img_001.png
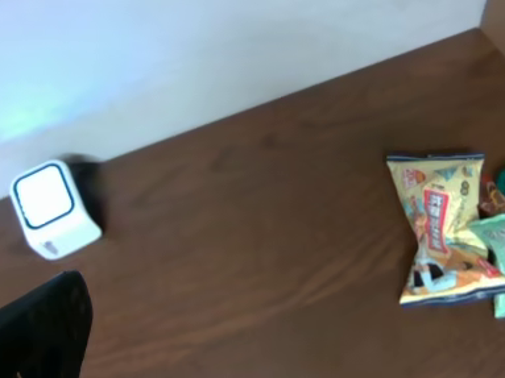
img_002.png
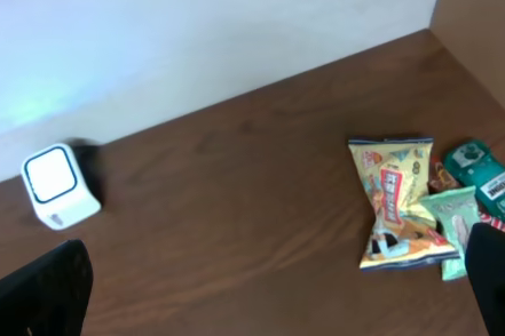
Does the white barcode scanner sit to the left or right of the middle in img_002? left
